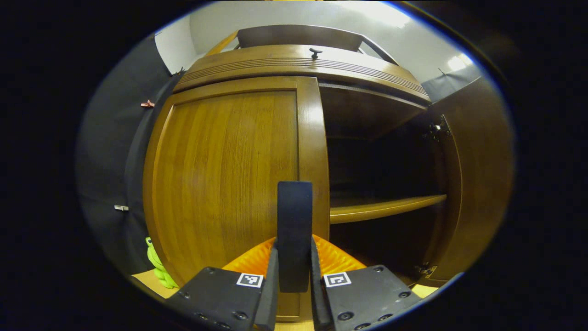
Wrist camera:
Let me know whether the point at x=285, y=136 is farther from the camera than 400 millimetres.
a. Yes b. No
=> b
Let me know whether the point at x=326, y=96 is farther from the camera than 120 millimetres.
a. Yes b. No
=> a
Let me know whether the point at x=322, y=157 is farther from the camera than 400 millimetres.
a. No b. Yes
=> a
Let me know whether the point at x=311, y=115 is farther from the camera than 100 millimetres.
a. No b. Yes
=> b
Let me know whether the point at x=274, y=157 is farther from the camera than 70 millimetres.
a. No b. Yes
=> b
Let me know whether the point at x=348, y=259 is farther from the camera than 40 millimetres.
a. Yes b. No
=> a
